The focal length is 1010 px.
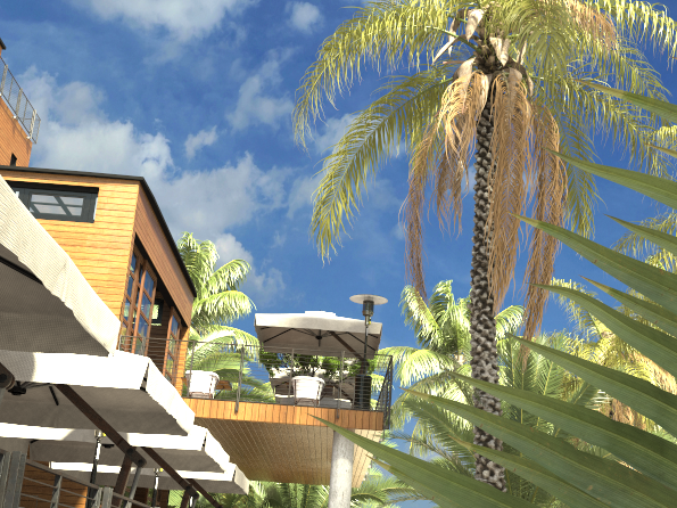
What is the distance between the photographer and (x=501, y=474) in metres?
13.8

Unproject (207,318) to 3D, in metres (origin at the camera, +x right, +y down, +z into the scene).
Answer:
(-5.65, 2.79, 43.83)

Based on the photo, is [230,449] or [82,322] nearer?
[82,322]

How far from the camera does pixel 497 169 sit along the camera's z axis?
13802 millimetres

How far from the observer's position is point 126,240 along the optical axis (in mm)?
17761

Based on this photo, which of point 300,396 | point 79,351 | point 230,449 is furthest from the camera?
point 230,449

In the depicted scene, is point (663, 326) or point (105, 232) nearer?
point (663, 326)

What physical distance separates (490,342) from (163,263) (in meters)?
9.00

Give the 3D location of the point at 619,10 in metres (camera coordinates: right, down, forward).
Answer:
(4.06, -3.51, 14.48)

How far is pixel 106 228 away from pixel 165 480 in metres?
4.83

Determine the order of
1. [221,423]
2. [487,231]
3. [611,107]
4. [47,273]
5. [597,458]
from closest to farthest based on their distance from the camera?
[597,458], [47,273], [487,231], [611,107], [221,423]

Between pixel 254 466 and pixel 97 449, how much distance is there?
15647 mm

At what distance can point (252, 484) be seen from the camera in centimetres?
3045

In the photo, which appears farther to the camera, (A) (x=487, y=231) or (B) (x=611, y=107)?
(B) (x=611, y=107)

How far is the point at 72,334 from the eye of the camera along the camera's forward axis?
18.6 ft

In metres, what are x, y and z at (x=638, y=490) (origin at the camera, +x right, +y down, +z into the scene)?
(0.13, 0.11, 0.45)

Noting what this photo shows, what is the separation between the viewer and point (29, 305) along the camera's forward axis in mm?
5600

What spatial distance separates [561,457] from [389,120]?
55.3ft

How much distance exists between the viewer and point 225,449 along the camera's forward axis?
2137 cm

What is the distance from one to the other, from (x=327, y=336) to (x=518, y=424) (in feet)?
64.7

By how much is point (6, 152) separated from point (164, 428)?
2858cm

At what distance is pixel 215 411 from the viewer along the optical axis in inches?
674

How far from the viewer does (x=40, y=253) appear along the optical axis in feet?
13.5
